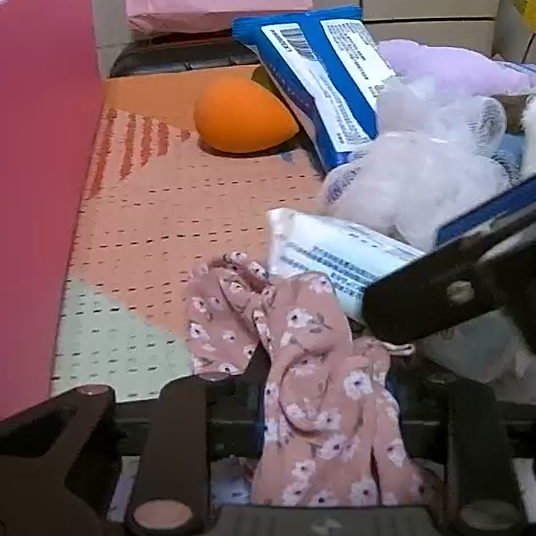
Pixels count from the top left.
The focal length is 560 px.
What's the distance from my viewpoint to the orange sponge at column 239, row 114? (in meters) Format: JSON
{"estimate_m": 0.275}
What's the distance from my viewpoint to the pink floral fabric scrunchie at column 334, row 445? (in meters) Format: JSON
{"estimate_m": 0.100}
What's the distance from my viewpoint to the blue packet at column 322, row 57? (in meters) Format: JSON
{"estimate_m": 0.286}
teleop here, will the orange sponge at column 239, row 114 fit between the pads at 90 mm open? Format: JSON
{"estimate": true}
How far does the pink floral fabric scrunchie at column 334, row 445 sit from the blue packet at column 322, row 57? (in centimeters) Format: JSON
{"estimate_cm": 22.7}
